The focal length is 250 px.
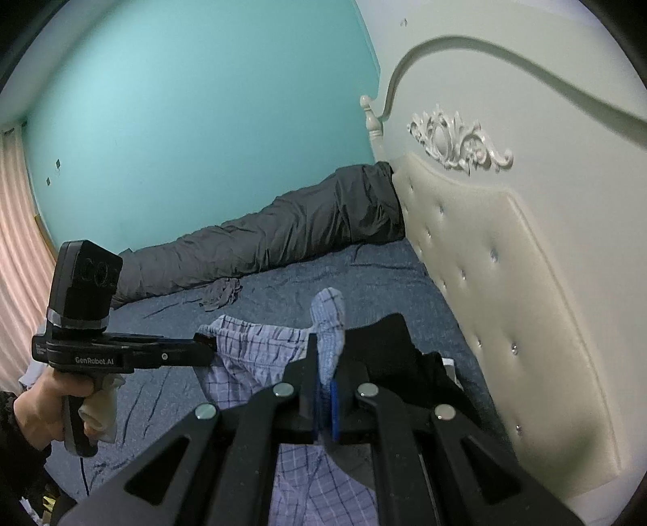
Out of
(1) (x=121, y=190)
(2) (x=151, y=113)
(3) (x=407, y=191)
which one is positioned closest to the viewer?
(3) (x=407, y=191)

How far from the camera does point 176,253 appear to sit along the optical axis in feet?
3.585

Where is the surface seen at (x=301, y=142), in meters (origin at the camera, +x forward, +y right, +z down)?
(0.998, -0.099, -0.601)

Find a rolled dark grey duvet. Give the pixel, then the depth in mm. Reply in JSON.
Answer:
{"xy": [275, 234], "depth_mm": 951}

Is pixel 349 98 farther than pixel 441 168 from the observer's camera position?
Yes

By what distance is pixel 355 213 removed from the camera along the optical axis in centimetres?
82.0

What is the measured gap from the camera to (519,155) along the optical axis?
0.607 ft

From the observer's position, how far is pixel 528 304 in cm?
22.4

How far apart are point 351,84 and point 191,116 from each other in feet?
2.516

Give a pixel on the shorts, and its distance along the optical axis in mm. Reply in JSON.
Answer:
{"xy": [259, 347], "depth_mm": 147}

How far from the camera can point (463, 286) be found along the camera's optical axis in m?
0.433

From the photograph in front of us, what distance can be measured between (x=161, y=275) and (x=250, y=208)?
56.4 centimetres

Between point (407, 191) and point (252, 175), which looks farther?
point (252, 175)

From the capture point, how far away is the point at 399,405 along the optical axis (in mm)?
66

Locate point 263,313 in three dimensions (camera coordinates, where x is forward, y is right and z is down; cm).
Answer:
(79.6, -19.9, 11.7)

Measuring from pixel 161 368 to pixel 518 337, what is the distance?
94.3 cm

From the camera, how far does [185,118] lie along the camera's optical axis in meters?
0.900

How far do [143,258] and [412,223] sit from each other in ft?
4.385

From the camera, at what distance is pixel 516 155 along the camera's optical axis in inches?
7.46

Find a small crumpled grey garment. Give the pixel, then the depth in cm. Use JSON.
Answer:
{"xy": [222, 293], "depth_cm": 94.7}
